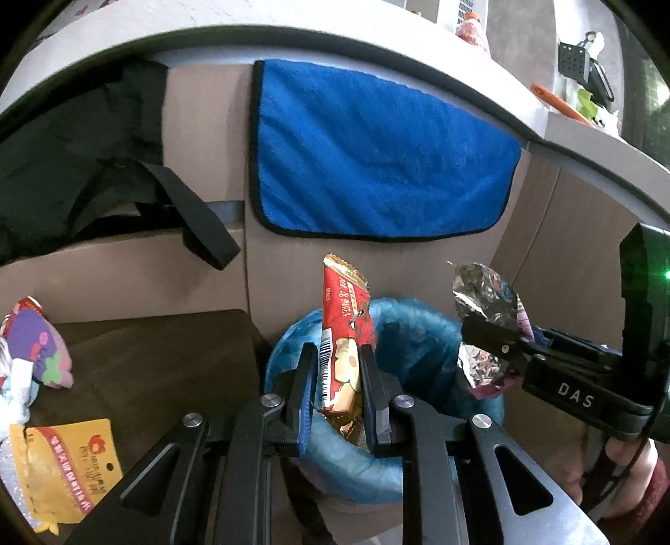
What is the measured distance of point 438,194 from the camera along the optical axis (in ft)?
0.88

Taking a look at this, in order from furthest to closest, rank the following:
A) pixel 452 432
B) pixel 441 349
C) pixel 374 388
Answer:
pixel 441 349 → pixel 374 388 → pixel 452 432

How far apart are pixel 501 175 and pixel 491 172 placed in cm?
2.7

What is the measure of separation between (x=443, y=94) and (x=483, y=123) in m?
0.06

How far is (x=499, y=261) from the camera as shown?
0.39 m

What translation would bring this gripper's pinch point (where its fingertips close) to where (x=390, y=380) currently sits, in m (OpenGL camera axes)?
(0.021, -0.003, 0.038)

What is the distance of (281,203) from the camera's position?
0.22m

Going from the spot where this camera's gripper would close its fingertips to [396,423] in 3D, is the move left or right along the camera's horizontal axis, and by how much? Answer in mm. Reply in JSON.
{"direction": "right", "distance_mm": 20}

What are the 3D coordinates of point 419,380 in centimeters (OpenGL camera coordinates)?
(11.7, -13.4, -32.8)

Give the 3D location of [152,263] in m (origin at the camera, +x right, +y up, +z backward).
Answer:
(-0.189, 0.020, -0.216)

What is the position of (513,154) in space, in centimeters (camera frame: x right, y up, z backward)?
(25.6, 18.6, -27.0)

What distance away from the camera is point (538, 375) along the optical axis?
87 mm

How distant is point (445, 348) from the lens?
29.5 cm

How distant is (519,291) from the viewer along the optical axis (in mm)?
360

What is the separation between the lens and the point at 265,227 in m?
0.23

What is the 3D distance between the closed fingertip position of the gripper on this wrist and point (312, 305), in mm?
191

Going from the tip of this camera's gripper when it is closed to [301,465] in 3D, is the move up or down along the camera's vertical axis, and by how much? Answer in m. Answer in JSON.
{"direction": "down", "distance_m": 0.120}

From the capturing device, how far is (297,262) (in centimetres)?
27.6

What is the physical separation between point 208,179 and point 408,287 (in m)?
0.29

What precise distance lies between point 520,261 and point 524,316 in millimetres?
302

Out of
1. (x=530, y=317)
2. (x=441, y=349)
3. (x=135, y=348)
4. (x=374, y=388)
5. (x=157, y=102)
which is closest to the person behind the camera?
(x=374, y=388)

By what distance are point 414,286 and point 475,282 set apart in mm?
215

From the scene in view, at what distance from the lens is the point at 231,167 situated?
0.632 ft

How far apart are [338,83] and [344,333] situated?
19.7 centimetres

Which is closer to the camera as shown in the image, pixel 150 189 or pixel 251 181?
pixel 150 189

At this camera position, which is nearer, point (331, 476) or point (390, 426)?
point (390, 426)

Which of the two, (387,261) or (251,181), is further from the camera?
(387,261)
